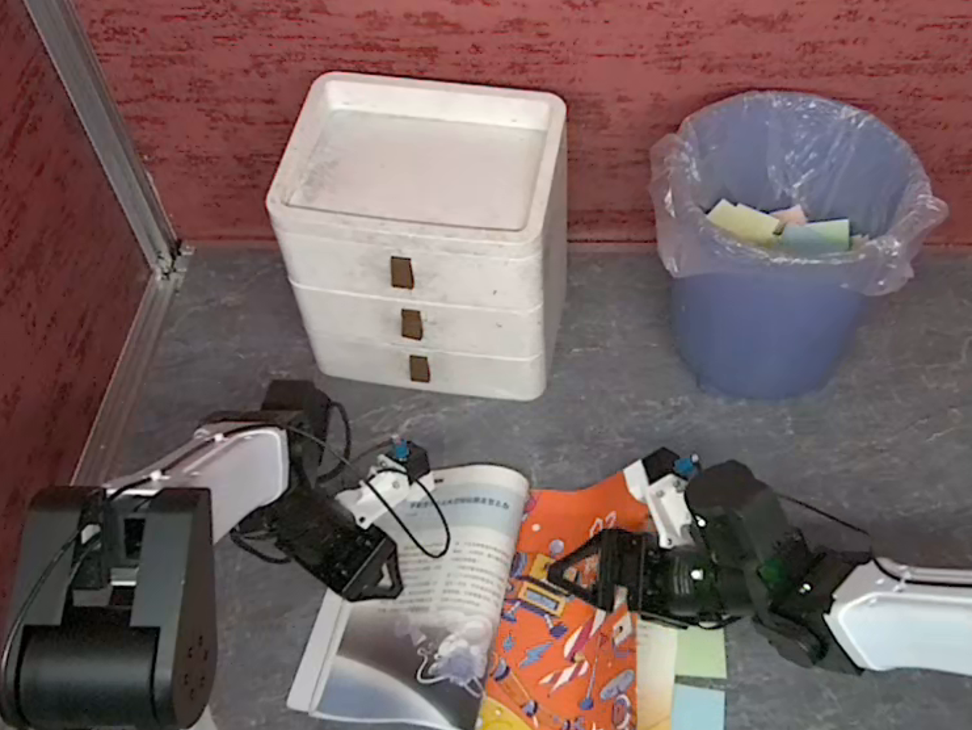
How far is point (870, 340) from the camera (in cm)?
114.7
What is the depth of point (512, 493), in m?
0.979
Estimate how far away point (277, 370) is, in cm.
110.8
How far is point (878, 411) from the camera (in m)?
1.074
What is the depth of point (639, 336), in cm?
115.9
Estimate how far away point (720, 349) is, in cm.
97.8
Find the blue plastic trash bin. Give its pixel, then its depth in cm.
(778, 260), 84.5 cm
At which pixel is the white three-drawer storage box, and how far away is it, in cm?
(426, 247), 90.8 cm
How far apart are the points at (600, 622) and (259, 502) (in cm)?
35.6
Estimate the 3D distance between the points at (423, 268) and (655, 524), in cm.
33.6
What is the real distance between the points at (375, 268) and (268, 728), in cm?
43.5
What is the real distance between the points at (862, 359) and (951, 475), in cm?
17.2
